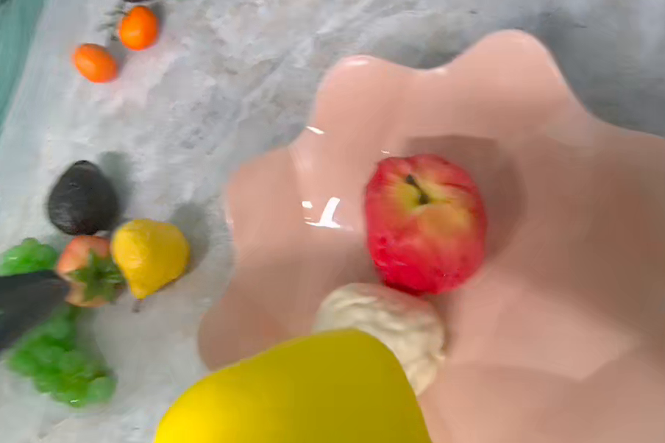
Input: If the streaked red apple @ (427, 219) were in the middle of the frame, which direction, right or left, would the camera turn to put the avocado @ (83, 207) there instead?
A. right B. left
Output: B
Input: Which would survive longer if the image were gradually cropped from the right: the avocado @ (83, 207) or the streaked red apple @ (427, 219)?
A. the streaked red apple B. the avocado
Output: B
